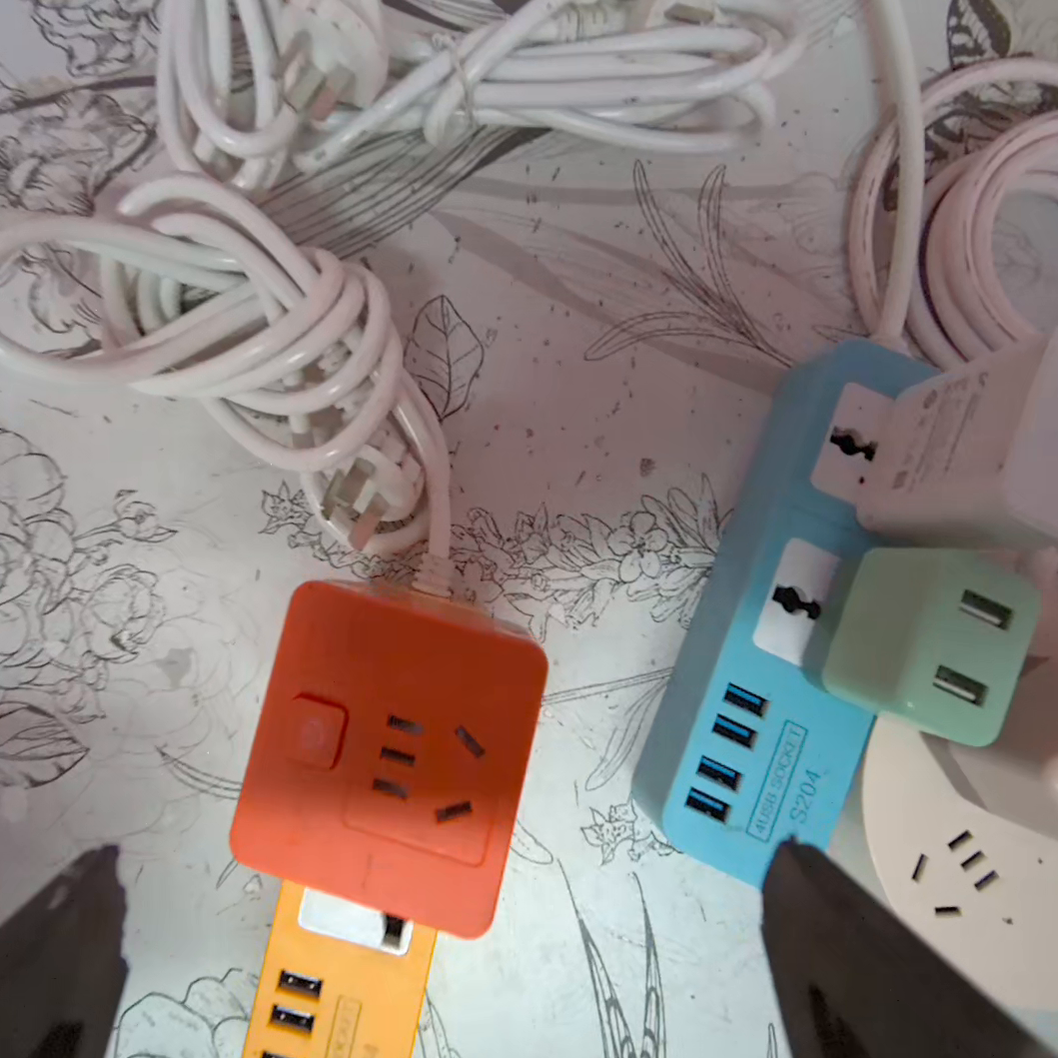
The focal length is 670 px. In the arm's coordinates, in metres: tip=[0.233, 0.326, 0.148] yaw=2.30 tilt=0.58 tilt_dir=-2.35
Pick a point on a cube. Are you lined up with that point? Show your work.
Cube: at (394, 749)
Where the gripper would land: (457, 785)
Gap right in the image ≈ -0.014 m
Gap up in the image ≈ 0.007 m
Image right, in the arm's axes = (cos(yaw), sin(yaw)) = (cos(2.30), sin(2.30)) = (-0.666, 0.746)
Image up, in the arm's axes = (-sin(yaw), cos(yaw)) = (-0.746, -0.666)
Move = gap right × image right + gap up × image up = -0.014 × (-0.666, 0.746) + 0.007 × (-0.746, -0.666) = (0.004, -0.015) m
New position = tip + move = (0.233, 0.326) + (0.004, -0.015) = (0.237, 0.311) m
Distance to move = √(0.004² + (-0.015)²) = 0.016 m
Lined up (within 0.02 m)? 0.016 < 0.02, so yes
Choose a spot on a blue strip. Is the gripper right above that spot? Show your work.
Blue strip: at (738, 709)
Where the gripper would land: (457, 785)
Gap right in the image ≈ 0.084 m
Gap up in the image ≈ 0.005 m
Image right, in the arm's axes = (cos(yaw), sin(yaw)) = (cos(2.30), sin(2.30)) = (-0.666, 0.746)
Image up, in the arm's axes = (-sin(yaw), cos(yaw)) = (-0.746, -0.666)
Move = gap right × image right + gap up × image up = 0.084 × (-0.666, 0.746) + 0.005 × (-0.746, -0.666) = (-0.060, 0.059) m
New position = tip + move = (0.233, 0.326) + (-0.060, 0.059) = (0.173, 0.385) m
Distance to move = √((-0.060)² + 0.059²) = 0.084 m
Lined up (within 0.02 m)? 0.084 ≥ 0.02, so no
